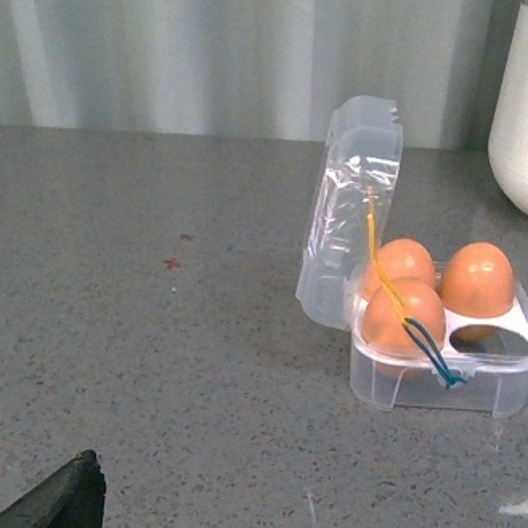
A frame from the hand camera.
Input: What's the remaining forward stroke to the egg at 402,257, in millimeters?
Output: 249 millimeters.
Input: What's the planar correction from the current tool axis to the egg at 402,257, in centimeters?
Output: It's 4.4 centimeters to the right and 6.7 centimeters down in the gripper's frame.
